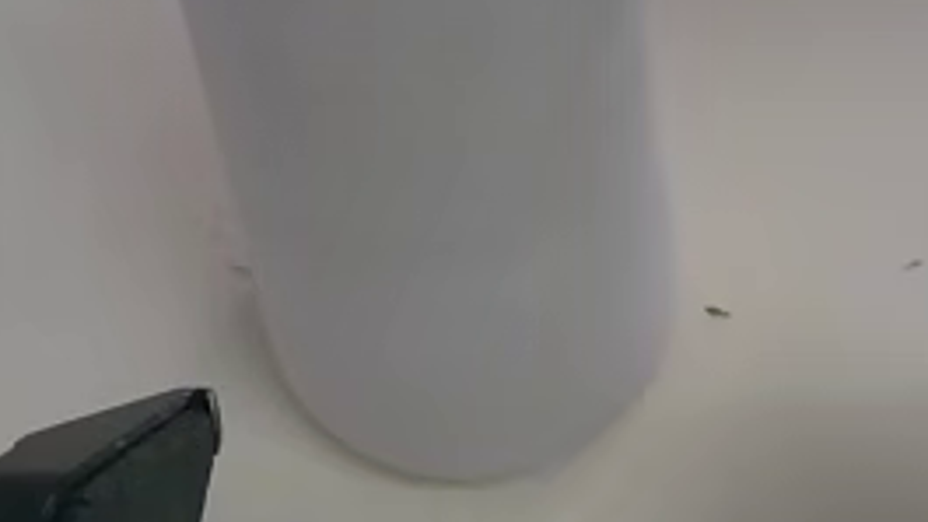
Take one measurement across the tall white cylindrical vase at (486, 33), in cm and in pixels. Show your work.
True size ≈ 6.1 cm
Opposite edges: (204, 82), (639, 7)
Size in pixels = √((639 − 204)² + (82 − 7)²) = 441 px
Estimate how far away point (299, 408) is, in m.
0.280
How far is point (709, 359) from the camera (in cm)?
27.9
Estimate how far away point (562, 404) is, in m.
0.250
